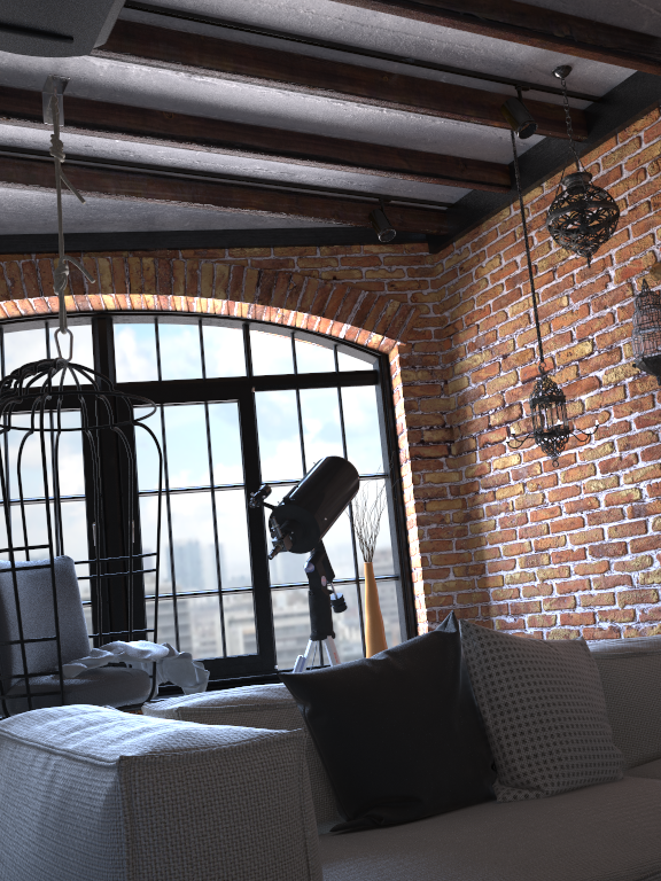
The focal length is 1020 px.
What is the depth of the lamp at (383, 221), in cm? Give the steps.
Opposite edges: (381, 199), (387, 243)
Physical size: about 21.0 cm
Size in pixels = sqrt((387 - 381)^2 + (243 - 199)^2) = 44 px
Depth = focal length * physical size / size in pixels = 1020 * 21.0 / 44 = 486.8 cm
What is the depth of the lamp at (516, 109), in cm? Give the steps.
Opposite edges: (509, 97), (528, 138)
Physical size: about 16.9 cm
Size in pixels = sqrt((528 - 509)^2 + (138 - 97)^2) = 45 px
Depth = focal length * physical size / size in pixels = 1020 * 16.9 / 45 = 383.1 cm
